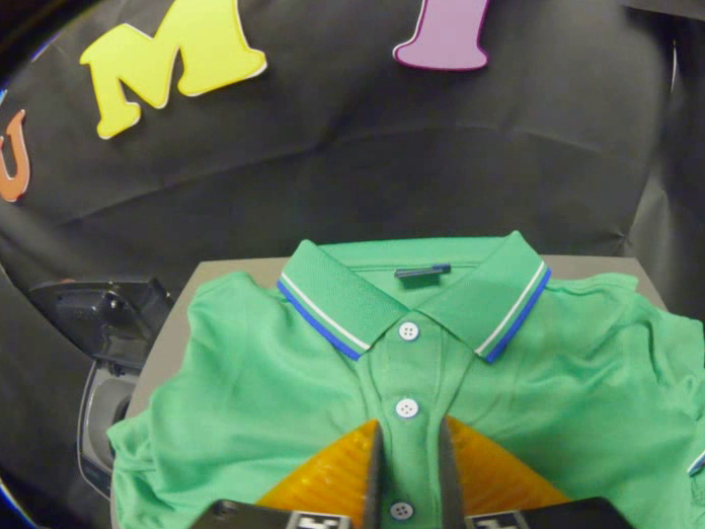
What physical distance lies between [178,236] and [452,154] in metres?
0.574

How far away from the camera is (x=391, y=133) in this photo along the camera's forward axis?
48.5 cm

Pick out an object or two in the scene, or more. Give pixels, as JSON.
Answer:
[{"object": "green polo shirt", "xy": [569, 387]}, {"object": "dark washing machine", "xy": [103, 377]}, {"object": "grey desk", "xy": [605, 268]}]

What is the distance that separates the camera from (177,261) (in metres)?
0.696

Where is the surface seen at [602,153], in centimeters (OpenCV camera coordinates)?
(40.8, -24.0, 40.8)

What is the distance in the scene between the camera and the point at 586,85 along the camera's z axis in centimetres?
33.4

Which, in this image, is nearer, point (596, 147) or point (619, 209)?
point (596, 147)

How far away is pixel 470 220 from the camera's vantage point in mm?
590

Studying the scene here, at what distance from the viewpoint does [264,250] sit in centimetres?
67.5

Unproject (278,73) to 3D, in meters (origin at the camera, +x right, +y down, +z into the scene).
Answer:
(-0.131, -0.333, 0.402)

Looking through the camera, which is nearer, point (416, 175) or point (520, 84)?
point (520, 84)

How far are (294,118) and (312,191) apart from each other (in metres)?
0.159

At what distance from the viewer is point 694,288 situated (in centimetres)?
31.1

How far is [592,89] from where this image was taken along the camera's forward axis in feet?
1.099

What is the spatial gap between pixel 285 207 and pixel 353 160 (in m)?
0.161

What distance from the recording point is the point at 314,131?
48.3 centimetres

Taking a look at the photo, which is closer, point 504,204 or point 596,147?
point 596,147

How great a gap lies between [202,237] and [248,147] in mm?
253
